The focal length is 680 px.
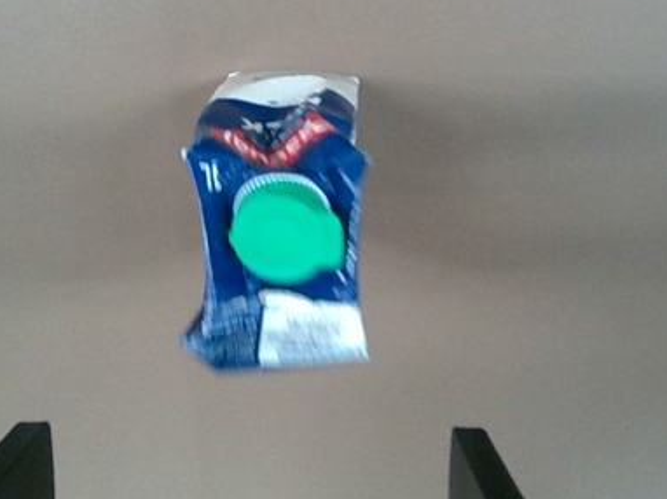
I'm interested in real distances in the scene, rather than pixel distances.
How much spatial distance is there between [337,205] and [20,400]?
35.1 cm

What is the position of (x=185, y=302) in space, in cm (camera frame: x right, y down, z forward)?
(-9.5, 3.4, 43.3)

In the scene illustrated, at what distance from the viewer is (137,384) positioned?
1.498 ft

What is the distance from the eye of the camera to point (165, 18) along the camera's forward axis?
0.365 metres

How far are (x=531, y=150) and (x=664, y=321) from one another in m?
0.146

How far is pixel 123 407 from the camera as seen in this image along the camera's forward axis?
0.463m

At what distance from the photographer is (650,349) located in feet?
1.470

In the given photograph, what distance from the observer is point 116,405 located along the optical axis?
463 mm

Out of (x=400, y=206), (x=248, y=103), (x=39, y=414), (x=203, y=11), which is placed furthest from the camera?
(x=39, y=414)

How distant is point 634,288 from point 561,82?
0.141m

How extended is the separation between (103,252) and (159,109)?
100 millimetres

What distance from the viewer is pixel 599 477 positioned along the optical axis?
1.597 ft

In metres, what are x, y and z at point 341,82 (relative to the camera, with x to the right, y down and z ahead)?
(0.004, -0.090, 0.357)

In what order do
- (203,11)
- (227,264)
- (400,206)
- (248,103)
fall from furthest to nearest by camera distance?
(400,206) → (203,11) → (248,103) → (227,264)

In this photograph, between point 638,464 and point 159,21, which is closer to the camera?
point 159,21

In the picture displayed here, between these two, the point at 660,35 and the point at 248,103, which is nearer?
the point at 248,103

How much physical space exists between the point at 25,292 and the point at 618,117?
37.9 cm

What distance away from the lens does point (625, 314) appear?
43.8 centimetres

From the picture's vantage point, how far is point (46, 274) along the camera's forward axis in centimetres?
42.4

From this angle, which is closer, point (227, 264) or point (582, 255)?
point (227, 264)

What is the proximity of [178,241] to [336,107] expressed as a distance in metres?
0.190

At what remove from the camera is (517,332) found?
442mm

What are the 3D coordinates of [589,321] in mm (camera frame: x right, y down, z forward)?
(162, 45, 440)
